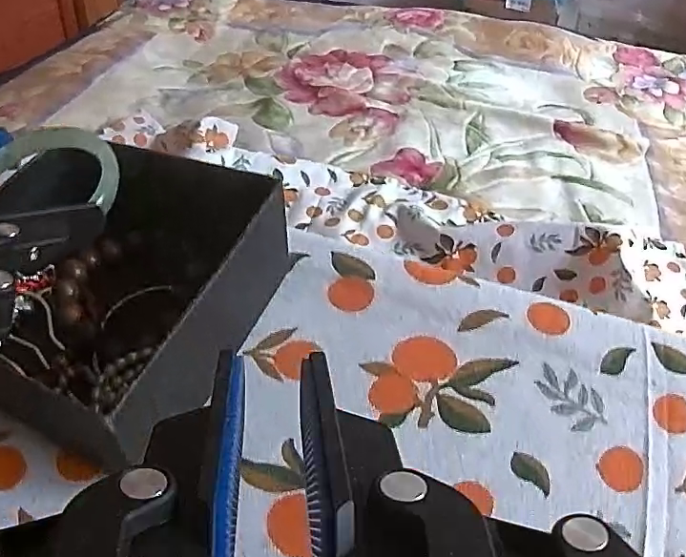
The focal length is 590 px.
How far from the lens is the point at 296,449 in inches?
8.65

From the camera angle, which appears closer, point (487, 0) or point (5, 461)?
point (5, 461)

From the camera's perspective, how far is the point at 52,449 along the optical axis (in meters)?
0.211

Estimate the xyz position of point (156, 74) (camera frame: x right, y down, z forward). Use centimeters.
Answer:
(-35.2, -38.9, 103.7)

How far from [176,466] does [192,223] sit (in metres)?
0.192

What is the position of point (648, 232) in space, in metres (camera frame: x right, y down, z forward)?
(0.428, -0.055, 0.741)

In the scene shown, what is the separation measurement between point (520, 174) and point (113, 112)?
0.670 m

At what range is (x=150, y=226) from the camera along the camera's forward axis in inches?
10.84

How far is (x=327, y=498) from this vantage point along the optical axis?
82 millimetres

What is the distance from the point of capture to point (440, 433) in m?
0.224

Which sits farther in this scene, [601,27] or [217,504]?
[601,27]

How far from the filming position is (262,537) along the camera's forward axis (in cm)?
19.4

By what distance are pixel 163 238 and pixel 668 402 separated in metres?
0.248

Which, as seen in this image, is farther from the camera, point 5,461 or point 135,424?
point 5,461

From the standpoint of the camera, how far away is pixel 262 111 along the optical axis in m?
0.952

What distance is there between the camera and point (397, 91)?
1013 millimetres

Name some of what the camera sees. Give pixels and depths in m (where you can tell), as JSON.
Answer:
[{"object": "bangle", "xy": [109, 180]}, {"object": "floral bed", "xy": [419, 109], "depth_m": 0.967}, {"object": "orange-print cloth", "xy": [610, 404], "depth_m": 0.231}, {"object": "box", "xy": [238, 252], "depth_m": 0.217}]

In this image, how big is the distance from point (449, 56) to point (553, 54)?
23.0cm
